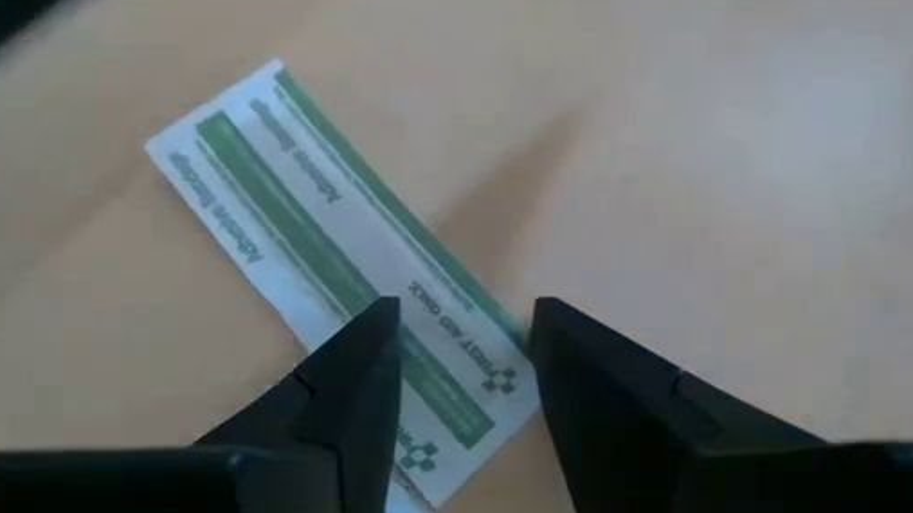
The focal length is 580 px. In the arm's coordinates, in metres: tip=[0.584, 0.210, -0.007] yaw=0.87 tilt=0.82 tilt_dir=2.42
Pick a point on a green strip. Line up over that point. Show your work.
Green strip: pixel (341, 263)
Going straight down, the gripper lands at: (477, 317)
Gap right in the image ≈ -0.024 m
Gap up in the image ≈ 0.006 m
Image right, in the arm's axes = (cos(yaw), sin(yaw)) = (cos(0.87), sin(0.87)) = (0.645, 0.764)
Image up, in the arm's axes = (-sin(yaw), cos(yaw)) = (-0.764, 0.645)
Move = gap right * image right + gap up * image up = -0.024 * (0.645, 0.764) + 0.006 * (-0.764, 0.645) = (-0.020, -0.014) m
New position = tip + move = (0.584, 0.210) + (-0.020, -0.014) = (0.564, 0.196) m
Length of the move = sqrt((-0.020)^2 + (-0.014)^2) = 0.024 m
Lined up before the move (within 0.02 m)? 0.024 >= 0.02, so no
